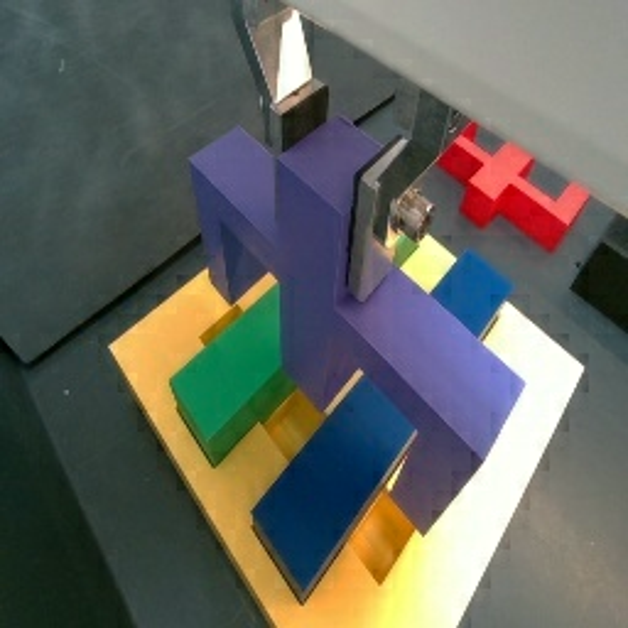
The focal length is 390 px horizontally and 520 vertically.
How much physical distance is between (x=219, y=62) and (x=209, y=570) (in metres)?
0.334

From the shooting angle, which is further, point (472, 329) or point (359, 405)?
point (472, 329)

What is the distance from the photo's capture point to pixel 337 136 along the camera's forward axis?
13.7 centimetres

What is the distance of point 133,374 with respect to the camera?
246 mm

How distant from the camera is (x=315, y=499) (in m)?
0.186

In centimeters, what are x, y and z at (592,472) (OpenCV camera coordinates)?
(21.5, 8.8, 28.6)

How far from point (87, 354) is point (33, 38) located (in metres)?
0.187

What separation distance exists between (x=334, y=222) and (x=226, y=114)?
29.9 centimetres

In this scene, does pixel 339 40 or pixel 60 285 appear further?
pixel 339 40

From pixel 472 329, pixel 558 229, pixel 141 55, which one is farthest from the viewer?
pixel 558 229

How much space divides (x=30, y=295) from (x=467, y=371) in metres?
0.317

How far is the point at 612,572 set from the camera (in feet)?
0.834

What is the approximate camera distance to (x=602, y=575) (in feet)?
0.831

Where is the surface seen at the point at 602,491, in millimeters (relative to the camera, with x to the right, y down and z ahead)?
(217, 97, 279)

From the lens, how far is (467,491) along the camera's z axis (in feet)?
0.722

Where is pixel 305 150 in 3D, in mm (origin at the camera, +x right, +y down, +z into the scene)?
(0, -43, 132)

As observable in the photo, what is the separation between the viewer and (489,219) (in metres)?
0.403

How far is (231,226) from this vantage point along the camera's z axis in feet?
0.586

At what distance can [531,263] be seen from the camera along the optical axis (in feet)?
1.259

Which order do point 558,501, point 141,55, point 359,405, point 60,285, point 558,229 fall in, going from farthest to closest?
point 558,229 → point 141,55 → point 60,285 → point 558,501 → point 359,405

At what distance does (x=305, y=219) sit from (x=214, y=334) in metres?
0.157

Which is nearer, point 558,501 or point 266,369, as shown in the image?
point 266,369

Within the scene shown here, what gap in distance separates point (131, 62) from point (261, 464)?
0.282 m
